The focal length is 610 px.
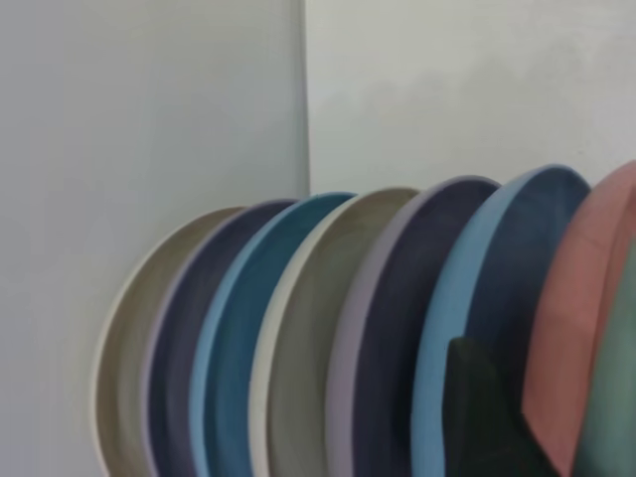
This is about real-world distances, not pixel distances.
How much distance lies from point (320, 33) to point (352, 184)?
119 mm

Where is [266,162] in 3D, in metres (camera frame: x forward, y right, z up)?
(0.469, -0.045, 0.064)

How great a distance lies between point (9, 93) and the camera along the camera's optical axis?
1.048 feet

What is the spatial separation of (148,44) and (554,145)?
255 mm

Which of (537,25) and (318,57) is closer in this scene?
(537,25)

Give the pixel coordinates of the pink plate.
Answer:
[576,329]

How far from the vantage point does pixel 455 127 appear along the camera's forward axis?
0.403m

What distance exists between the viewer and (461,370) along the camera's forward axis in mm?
113

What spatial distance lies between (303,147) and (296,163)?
14mm

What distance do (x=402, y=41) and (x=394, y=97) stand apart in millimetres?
38

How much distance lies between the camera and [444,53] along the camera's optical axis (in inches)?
15.91

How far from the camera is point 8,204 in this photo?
1.060 ft

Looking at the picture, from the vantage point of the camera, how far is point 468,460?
8.5 cm

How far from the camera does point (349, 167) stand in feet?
1.481

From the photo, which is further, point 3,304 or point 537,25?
point 537,25

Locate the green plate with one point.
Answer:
(618, 407)

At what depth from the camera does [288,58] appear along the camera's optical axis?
0.476 meters

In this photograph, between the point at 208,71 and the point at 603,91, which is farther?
the point at 208,71

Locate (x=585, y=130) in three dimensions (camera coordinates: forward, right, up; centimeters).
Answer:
(35.5, 15.1, 6.7)
